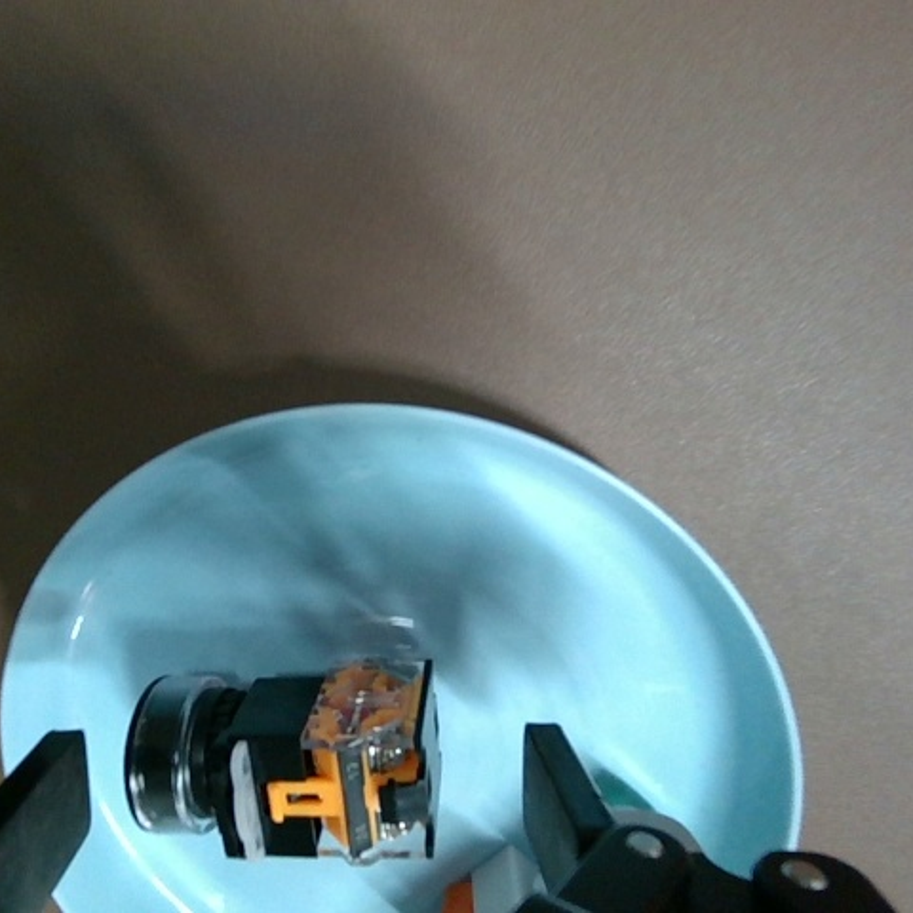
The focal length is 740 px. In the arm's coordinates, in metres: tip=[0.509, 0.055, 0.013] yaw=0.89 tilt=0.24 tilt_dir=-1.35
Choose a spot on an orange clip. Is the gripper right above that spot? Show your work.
Orange clip: pixel (335, 797)
Where the gripper would land: (310, 743)
Offset right in the picture ≈ 0.009 m
Offset up in the picture ≈ 0.002 m
Picture right, in the arm's axes = (cos(yaw), sin(yaw)) = (cos(0.89), sin(0.89)) = (0.629, 0.777)
Picture up, in the arm's axes = (-sin(yaw), cos(yaw)) = (-0.777, 0.629)
Move = offset right × picture right + offset up × picture up = 0.009 × (0.629, 0.777) + 0.002 × (-0.777, 0.629) = (0.004, 0.008) m
New position = tip + move = (0.509, 0.055) + (0.004, 0.008) = (0.513, 0.063) m
Length of the move = √(0.004² + 0.008²) = 0.009 m
Lined up (within 0.02 m)? 0.009 < 0.02, so yes
